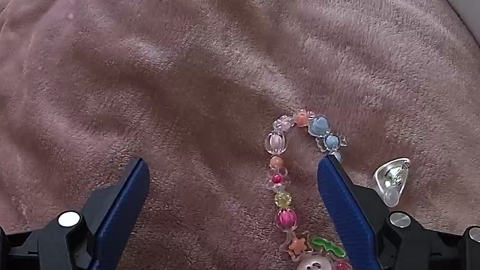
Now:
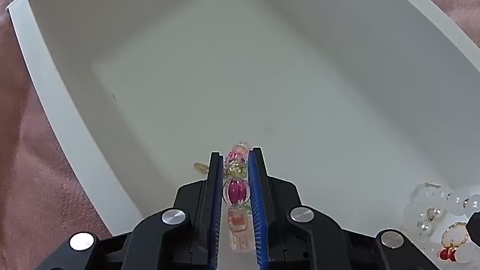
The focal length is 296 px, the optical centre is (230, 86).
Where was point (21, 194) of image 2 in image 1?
[325, 1]
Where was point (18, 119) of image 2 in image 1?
out of view
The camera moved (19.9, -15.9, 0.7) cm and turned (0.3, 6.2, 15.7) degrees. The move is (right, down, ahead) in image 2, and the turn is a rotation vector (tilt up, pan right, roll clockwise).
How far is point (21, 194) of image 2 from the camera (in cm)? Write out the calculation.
In image 1: (325, 1)
Lens distortion: too large to triangulate
Depth by eye ≈ 18.7 cm
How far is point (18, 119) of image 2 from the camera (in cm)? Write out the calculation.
In image 1: out of view, so can't triangulate
Depth by eye ≈ 22.3 cm
